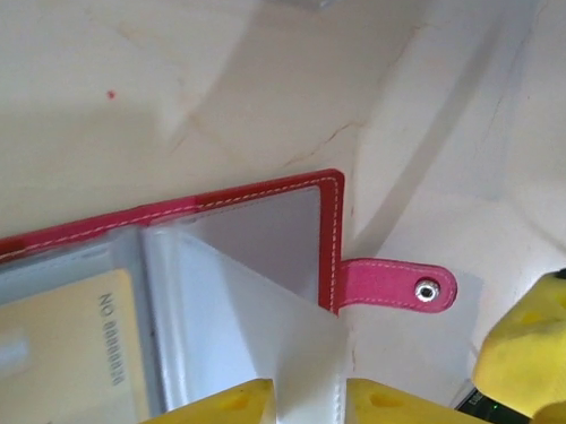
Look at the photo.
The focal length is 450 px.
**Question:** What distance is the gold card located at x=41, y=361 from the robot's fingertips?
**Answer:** 5.7 centimeters

